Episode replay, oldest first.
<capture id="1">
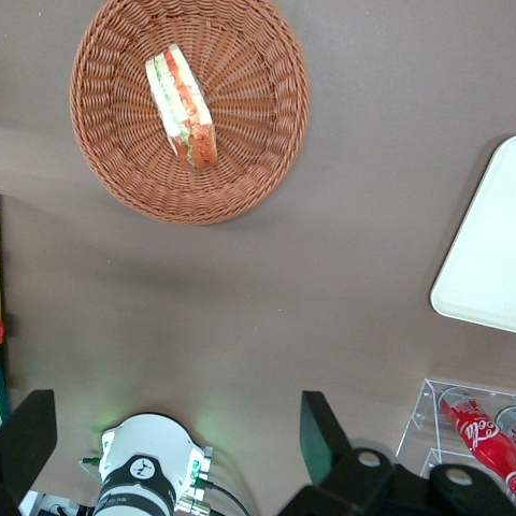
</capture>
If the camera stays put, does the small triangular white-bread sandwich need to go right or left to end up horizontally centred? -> right
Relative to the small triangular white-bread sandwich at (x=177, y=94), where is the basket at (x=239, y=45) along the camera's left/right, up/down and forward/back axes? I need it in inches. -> 2.8 in right, 3.2 in up, 2.1 in forward
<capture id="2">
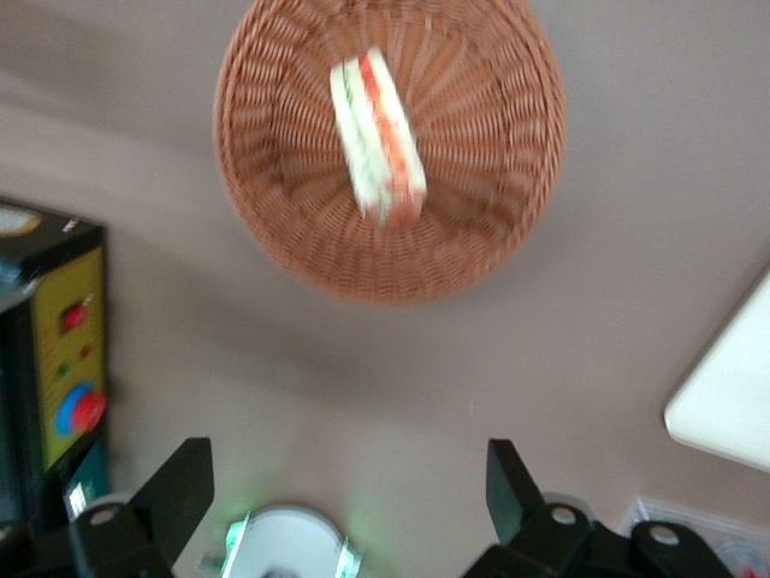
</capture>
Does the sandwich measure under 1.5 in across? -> no
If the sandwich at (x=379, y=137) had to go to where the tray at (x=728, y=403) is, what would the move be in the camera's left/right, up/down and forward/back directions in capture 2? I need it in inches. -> 15.5 in right, 9.4 in down, 7.1 in forward
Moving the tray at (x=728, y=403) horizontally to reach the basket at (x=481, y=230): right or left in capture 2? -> left
